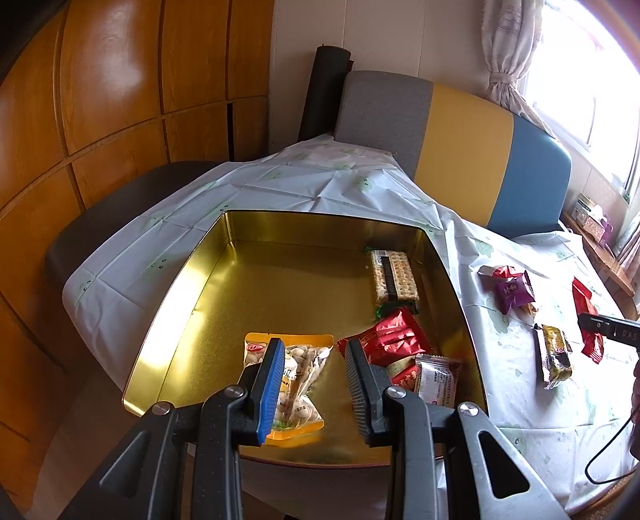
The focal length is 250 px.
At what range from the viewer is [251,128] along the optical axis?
111.1 cm

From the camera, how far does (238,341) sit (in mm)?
227

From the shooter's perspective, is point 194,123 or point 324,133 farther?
point 324,133

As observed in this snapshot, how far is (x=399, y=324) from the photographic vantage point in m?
0.205

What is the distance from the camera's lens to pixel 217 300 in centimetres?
26.0

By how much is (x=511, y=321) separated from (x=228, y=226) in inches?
16.48

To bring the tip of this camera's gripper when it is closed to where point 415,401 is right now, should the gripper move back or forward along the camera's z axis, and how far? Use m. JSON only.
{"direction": "back", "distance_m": 0.062}

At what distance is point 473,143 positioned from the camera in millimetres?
713

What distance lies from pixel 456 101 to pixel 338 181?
73.7cm

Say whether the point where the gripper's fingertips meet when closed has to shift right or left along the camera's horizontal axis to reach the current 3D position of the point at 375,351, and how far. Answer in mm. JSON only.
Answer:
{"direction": "right", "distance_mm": 50}

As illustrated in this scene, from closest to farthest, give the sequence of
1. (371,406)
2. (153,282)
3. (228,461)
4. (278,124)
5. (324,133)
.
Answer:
(228,461), (371,406), (153,282), (324,133), (278,124)

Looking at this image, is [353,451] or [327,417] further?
[327,417]

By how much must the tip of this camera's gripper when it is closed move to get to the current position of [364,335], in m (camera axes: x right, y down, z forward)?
(0.044, 0.013, 0.075)

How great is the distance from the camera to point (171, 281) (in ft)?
0.919

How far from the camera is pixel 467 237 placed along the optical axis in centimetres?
38.0

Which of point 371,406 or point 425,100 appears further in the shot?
point 425,100

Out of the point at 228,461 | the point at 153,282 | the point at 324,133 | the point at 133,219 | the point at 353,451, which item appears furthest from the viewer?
the point at 324,133

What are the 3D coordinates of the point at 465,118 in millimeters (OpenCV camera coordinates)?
(598, -640, 678)

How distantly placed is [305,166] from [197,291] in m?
0.454

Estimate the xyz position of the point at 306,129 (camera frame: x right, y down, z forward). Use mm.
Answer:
(-37, -717, 1019)

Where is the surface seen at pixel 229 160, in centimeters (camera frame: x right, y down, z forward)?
(-42.0, -59.3, 106.7)

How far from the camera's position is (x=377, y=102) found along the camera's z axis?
2.597ft

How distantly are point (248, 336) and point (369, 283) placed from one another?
155 mm

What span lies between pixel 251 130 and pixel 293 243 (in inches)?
44.45

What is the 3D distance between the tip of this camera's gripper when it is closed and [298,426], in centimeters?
7.0

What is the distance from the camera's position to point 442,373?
0.568 ft

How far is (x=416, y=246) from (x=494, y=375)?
19.6 cm
